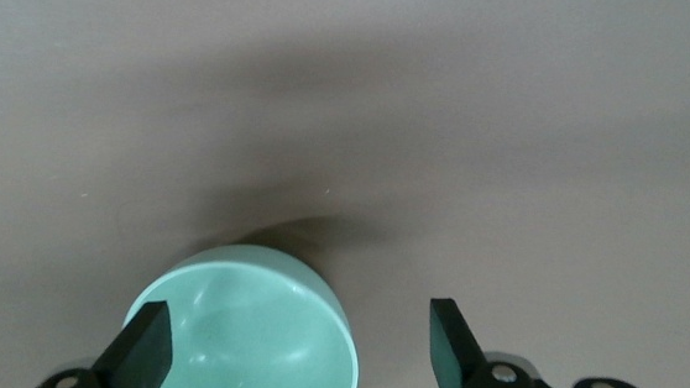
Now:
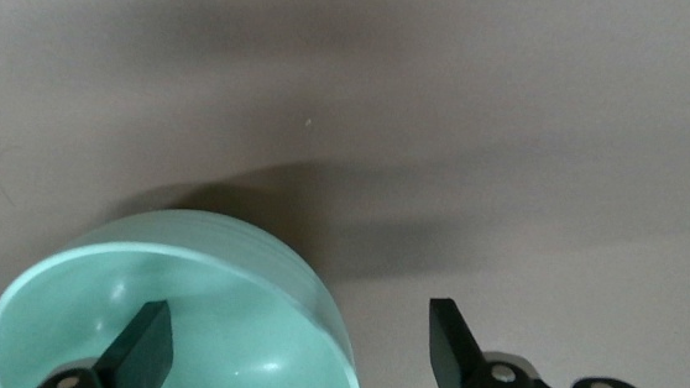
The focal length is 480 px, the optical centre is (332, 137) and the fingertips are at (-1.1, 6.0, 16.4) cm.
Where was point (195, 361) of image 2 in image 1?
[239, 356]
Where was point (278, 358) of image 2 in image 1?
[302, 348]
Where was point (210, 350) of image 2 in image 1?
[251, 346]
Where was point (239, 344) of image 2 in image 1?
[271, 341]
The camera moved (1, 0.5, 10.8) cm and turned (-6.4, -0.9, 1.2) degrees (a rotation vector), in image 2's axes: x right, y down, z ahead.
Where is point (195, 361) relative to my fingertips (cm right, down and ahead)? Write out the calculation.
Match in image 1: (239, 356)
Lens distortion: small
Without the rotation = (239, 356) rotated by (6.4, 0.9, -1.2) degrees = (254, 295)
Parallax in y = 295 − 361 = -66 px
Pixels from centre = 295 − 137 = 158 px
Depth = (focal length × move down − pixels from centre × move ahead) / parallax = (480 × 0.5 − 158 × 10.8) / (-66) = (240 − 1706.4) / (-66) = -1466.4 / (-66) = 22.2 cm
Right of the camera = (x − centre x) × depth / focal length = (195 − 332) × 22.2 / 480 = -6.3 cm
Down from the camera = (y − centre y) × depth / focal length = (361 − 137) × 22.2 / 480 = 10.4 cm
Offset = (right, down, depth) − fingertips = (-6.3, 10.4, 22.2) − (-1.1, 6.0, 16.4) = (-5.2, 4.4, 5.8) cm
Between the fingers? no
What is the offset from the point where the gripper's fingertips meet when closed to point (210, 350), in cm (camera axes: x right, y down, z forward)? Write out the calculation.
Match in image 1: (251, 346)
Lens distortion: small
Without the rotation = (251, 346) rotated by (6.4, 0.9, -1.2) degrees = (266, 286)
Parallax in y = 286 − 350 = -64 px
Pixels from centre = 286 − 137 = 149 px
Depth = (focal length × move down − pixels from centre × move ahead) / parallax = (480 × 0.5 − 149 × 10.8) / (-64) = (240 − 1609.2) / (-64) = -1369.2 / (-64) = 21.4 cm
Right of the camera = (x − centre x) × depth / focal length = (210 − 332) × 21.4 / 480 = -5.4 cm
Down from the camera = (y − centre y) × depth / focal length = (350 − 137) × 21.4 / 480 = 9.5 cm
Offset = (right, down, depth) − fingertips = (-5.4, 9.5, 21.4) − (-1.1, 6.0, 16.4) = (-4.3, 3.5, 5.0) cm
Between the fingers? no
